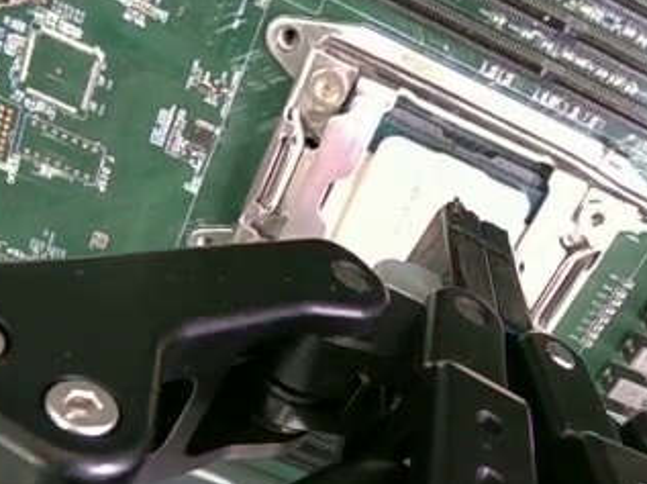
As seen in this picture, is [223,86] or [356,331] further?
[223,86]

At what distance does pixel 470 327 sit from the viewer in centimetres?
11.7

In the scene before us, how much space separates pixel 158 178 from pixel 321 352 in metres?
0.107

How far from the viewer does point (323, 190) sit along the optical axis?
0.626ft

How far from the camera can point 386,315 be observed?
0.389 feet

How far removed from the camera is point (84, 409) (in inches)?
2.89

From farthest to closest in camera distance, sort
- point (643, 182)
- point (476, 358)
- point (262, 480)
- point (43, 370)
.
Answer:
point (262, 480) > point (643, 182) > point (476, 358) > point (43, 370)

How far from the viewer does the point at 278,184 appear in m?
0.193

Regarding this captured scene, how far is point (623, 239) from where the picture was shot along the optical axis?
19.4cm

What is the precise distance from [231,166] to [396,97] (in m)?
0.044

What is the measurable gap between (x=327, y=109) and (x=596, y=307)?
8.5cm

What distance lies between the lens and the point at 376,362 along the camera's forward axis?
0.112 meters

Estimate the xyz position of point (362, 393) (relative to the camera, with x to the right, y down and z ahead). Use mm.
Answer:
(6, 21, 113)

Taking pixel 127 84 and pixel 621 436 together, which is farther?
pixel 127 84

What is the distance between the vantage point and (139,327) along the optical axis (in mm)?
87

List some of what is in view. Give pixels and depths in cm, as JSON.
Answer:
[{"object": "cover", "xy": [329, 135], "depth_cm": 18.5}, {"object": "cpu", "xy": [392, 209], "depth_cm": 19.0}]

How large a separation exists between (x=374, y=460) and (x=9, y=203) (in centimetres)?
15.1

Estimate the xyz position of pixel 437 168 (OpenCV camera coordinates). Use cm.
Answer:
(2.6, -1.7, 18.4)
